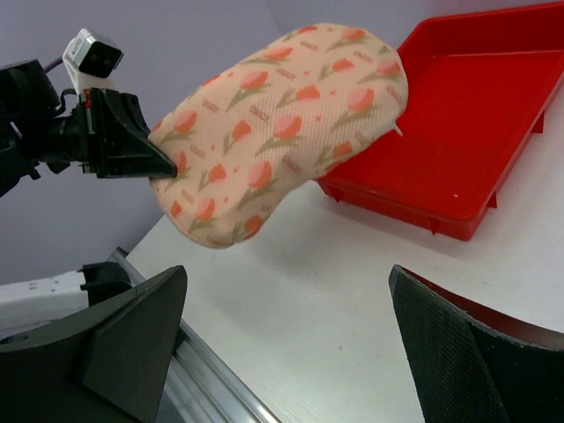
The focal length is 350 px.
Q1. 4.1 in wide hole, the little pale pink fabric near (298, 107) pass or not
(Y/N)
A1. N

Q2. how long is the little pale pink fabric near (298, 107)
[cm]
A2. I make the little pale pink fabric near (298, 107) about 30 cm.

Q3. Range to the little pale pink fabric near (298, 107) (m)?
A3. The depth is 0.33 m.

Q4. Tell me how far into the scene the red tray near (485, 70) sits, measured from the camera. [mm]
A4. Around 622 mm.

